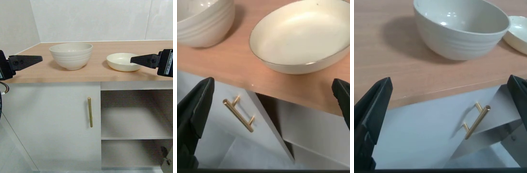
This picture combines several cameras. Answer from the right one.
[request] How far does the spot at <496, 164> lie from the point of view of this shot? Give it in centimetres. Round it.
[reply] Approximately 95 cm.
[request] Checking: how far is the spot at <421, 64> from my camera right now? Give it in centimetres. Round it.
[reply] Depth: 22 cm.
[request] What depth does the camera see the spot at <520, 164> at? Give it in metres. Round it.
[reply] Roughly 0.84 m from the viewpoint.
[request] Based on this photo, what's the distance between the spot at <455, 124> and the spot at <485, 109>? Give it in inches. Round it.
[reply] My estimate is 3 in.
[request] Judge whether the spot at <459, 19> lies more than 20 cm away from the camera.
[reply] yes
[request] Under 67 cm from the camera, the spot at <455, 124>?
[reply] yes
